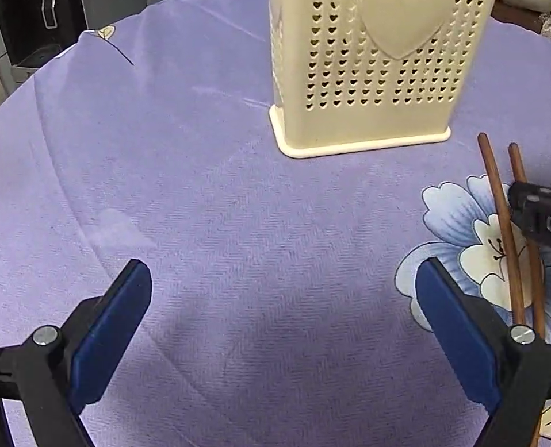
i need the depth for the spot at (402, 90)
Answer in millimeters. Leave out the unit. 196
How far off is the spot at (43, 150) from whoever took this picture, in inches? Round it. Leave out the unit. 9
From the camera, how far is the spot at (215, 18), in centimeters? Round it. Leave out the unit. 37
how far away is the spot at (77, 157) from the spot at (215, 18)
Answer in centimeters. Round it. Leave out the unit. 26
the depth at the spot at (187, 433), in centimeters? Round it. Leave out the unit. 13
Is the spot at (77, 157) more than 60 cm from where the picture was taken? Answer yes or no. No.
